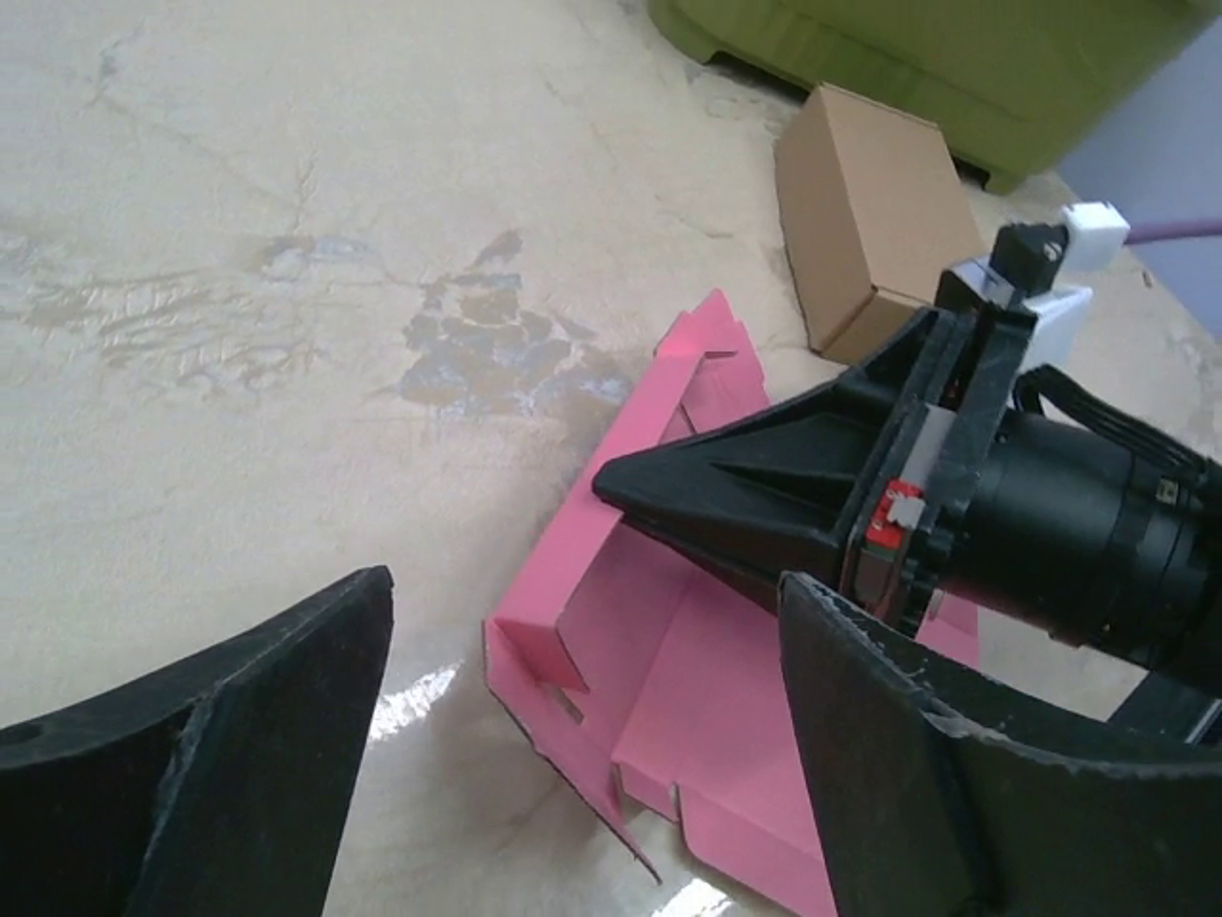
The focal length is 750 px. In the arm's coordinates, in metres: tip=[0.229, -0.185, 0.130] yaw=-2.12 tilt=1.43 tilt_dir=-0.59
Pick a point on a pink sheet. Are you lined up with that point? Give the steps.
Pink sheet: at (634, 667)
Going straight down, the gripper lands at: (506, 686)
Offset right in the picture ≈ 0.055 m
Offset up in the picture ≈ 0.025 m
Picture right, in the arm's axes = (cos(yaw), sin(yaw)) = (cos(-2.12), sin(-2.12)) = (-0.522, -0.853)
Picture up, in the arm's axes = (-sin(yaw), cos(yaw)) = (0.853, -0.522)
Move = offset right × picture right + offset up × picture up = 0.055 × (-0.522, -0.853) + 0.025 × (0.853, -0.522) = (-0.007, -0.060) m
Target = tip + move = (0.229, -0.185) + (-0.007, -0.060) = (0.222, -0.245) m
Distance to move = √((-0.007)² + (-0.060)²) = 0.060 m
Lined up (within 0.02 m)? 0.060 ≥ 0.02, so no
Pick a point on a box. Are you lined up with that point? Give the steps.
Box: at (875, 214)
Going straight down, the gripper lands at: (506, 686)
Offset right in the picture ≈ 0.175 m
Offset up in the picture ≈ 0.266 m
Picture right, in the arm's axes = (cos(yaw), sin(yaw)) = (cos(-2.12), sin(-2.12)) = (-0.522, -0.853)
Picture up, in the arm's axes = (-sin(yaw), cos(yaw)) = (0.853, -0.522)
Move = offset right × picture right + offset up × picture up = 0.175 × (-0.522, -0.853) + 0.266 × (0.853, -0.522) = (0.136, -0.288) m
Target = tip + move = (0.229, -0.185) + (0.136, -0.288) = (0.365, -0.473) m
Distance to move = √(0.136² + (-0.288)²) = 0.318 m
Lined up (within 0.02 m)? 0.318 ≥ 0.02, so no
